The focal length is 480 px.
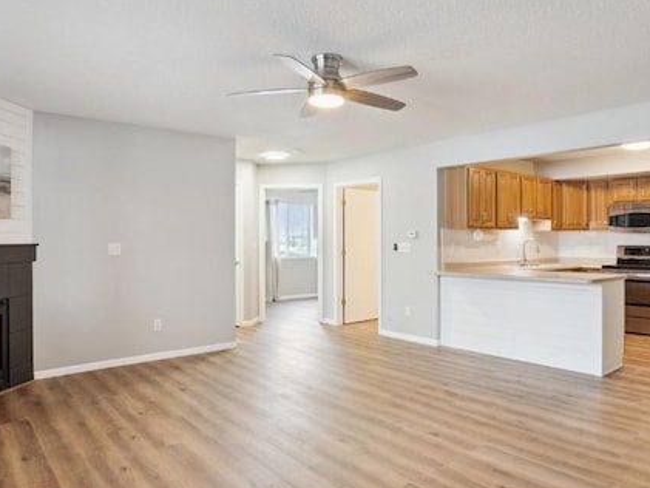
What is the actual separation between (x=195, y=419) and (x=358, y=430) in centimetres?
117

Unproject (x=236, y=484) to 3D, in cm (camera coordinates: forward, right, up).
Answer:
(256, -46, -126)

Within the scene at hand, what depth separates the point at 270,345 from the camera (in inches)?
233

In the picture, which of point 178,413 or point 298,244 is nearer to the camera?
point 178,413

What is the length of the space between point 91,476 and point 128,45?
2.49m

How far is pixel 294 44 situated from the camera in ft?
9.49

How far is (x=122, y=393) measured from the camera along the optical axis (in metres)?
4.08

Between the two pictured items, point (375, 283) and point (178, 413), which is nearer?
point (178, 413)

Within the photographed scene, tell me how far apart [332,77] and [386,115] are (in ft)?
5.34

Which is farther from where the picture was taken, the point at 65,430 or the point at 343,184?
the point at 343,184

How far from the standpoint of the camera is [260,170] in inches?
297

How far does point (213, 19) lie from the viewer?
2589 mm

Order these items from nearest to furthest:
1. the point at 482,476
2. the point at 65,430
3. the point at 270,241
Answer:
the point at 482,476
the point at 65,430
the point at 270,241

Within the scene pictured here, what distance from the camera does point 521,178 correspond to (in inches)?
257

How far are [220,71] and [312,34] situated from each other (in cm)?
91

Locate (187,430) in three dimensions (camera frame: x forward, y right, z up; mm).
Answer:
(3283, -924, -1253)

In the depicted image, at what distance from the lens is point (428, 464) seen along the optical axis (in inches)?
109

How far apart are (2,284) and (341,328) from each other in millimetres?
4249

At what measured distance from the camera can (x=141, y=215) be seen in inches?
200

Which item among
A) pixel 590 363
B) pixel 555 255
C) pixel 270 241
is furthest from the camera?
pixel 270 241

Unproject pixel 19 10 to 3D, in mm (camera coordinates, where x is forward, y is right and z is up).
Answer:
(2511, -1574, 1206)

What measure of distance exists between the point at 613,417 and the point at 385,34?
305 centimetres

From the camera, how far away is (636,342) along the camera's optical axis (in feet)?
19.7
